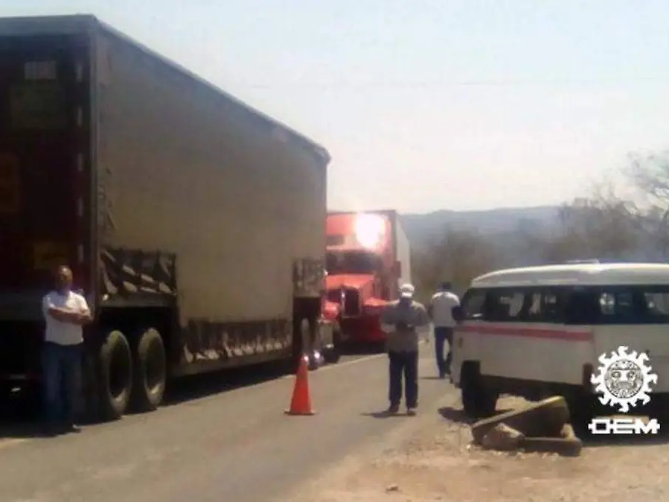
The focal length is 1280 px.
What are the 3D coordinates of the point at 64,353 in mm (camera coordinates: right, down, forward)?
(-3024, 1146, 14245)

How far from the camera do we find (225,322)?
65.4 feet

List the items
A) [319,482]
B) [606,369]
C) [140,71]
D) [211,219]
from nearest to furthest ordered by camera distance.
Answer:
[319,482]
[606,369]
[140,71]
[211,219]

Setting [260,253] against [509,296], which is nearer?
[509,296]

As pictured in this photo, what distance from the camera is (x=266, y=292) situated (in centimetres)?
2266

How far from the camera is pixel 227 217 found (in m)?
20.0

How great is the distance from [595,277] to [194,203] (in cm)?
678

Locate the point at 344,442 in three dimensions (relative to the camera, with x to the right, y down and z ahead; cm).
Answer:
(11, 208, 1397)

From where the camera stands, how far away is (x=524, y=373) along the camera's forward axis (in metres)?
14.6

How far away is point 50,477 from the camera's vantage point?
36.0 feet

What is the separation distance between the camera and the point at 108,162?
14.9 metres

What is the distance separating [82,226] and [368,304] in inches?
796

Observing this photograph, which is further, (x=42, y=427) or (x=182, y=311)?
(x=182, y=311)

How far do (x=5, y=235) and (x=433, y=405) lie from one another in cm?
683

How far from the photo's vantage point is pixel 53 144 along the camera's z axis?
14483mm

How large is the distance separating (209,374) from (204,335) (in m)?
5.20

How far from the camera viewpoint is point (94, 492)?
1027 cm

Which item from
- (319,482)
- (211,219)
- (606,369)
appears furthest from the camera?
(211,219)

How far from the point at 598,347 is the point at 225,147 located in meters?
8.26

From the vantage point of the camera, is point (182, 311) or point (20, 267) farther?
point (182, 311)

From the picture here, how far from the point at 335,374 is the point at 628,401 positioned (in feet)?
40.6

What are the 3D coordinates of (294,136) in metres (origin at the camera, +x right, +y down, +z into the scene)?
(-0.78, -2.21, 24.72)

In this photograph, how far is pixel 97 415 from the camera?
15180 millimetres
